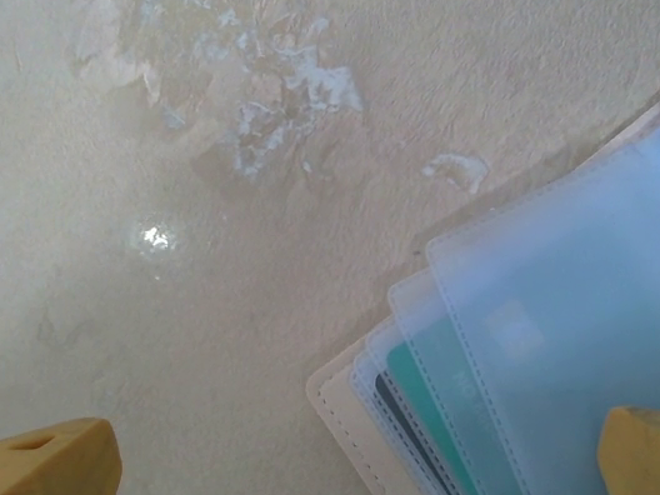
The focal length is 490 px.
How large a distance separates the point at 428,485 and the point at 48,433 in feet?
0.264

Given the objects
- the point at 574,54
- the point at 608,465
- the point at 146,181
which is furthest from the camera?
the point at 146,181

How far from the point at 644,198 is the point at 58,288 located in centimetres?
17.3

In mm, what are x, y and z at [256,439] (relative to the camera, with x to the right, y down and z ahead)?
(-20, 52, 132)

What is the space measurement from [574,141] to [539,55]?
0.022 m

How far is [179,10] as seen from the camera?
0.157 metres

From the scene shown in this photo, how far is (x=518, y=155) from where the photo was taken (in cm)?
11.2

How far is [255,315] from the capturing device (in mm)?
136

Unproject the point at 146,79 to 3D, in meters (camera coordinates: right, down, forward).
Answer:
(-0.059, -0.054, 0.160)

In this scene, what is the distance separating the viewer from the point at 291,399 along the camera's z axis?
12.9cm

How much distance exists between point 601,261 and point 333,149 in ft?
0.232

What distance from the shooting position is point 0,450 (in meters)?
0.079

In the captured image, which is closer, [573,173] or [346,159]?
[573,173]

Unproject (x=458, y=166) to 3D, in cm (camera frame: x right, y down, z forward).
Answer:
(3.1, -2.0, 11.7)

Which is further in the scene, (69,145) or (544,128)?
(69,145)

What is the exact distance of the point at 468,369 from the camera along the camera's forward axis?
10.7 centimetres

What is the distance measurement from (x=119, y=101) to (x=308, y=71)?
0.226 feet

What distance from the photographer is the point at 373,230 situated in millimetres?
125

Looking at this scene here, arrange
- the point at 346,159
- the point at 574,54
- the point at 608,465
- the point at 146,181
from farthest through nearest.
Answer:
the point at 146,181 → the point at 346,159 → the point at 574,54 → the point at 608,465

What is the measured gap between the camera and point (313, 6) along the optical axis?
0.138 metres

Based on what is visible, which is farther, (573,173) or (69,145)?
(69,145)

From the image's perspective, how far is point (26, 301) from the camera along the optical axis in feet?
0.567

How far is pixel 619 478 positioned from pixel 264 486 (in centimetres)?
8.7
